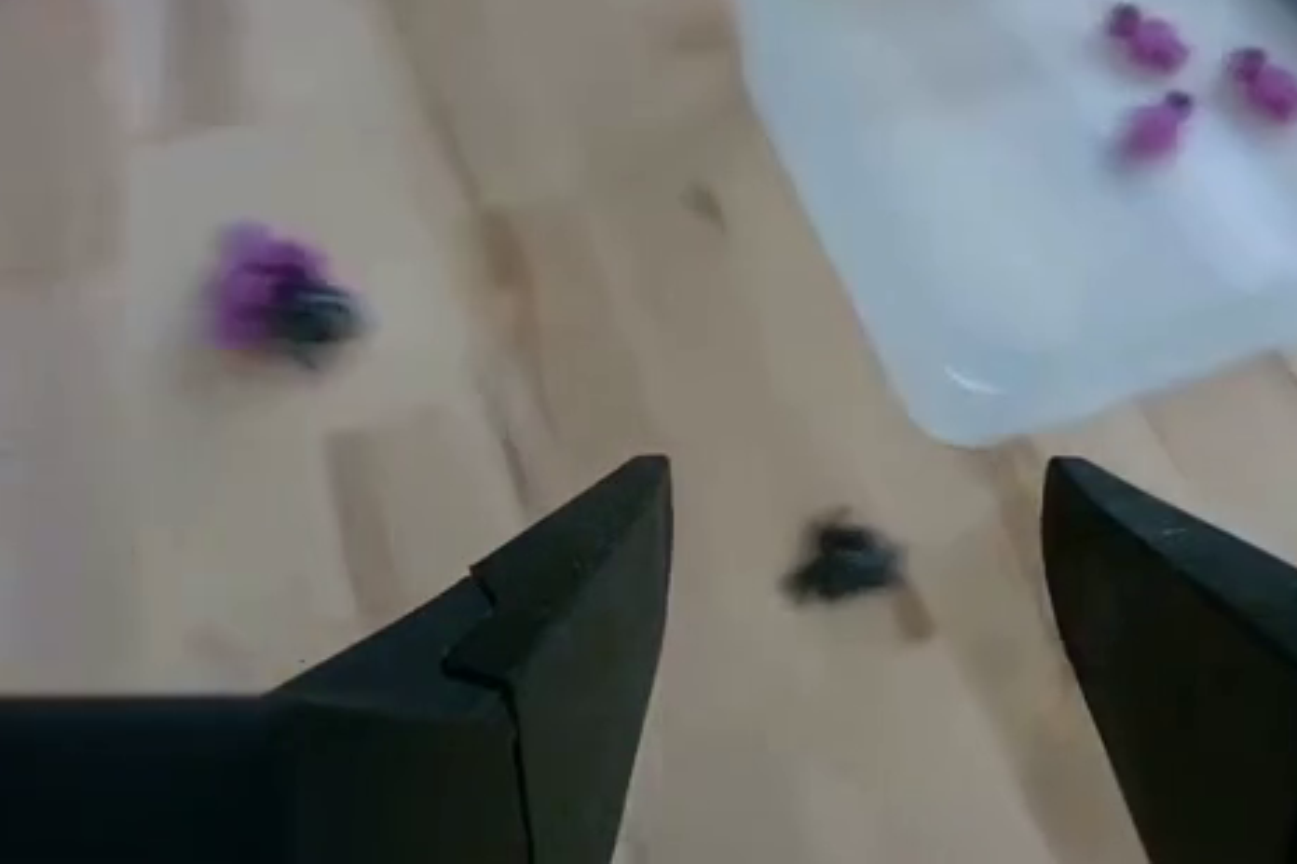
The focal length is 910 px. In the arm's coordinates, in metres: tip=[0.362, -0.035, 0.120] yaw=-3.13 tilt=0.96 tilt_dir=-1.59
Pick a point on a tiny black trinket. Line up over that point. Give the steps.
Tiny black trinket: pixel (848, 560)
Going straight down, the gripper lands at: (804, 738)
Error right in the picture ≈ 0.012 m
Error up in the picture ≈ 0.044 m
Picture right, in the arm's axes = (cos(yaw), sin(yaw)) = (cos(-3.13), sin(-3.13)) = (-1.000, -0.012)
Picture up, in the arm's axes = (-sin(yaw), cos(yaw)) = (0.012, -1.000)
Move = error right × picture right + error up × picture up = 0.012 × (-1.000, -0.012) + 0.044 × (0.012, -1.000) = (-0.011, -0.044) m
New position = tip + move = (0.362, -0.035) + (-0.011, -0.044) = (0.351, -0.079) m
Length of the move = √((-0.011)² + (-0.044)²) = 0.045 m
Already lined up (within 0.02 m)? 0.045 ≥ 0.02, so no
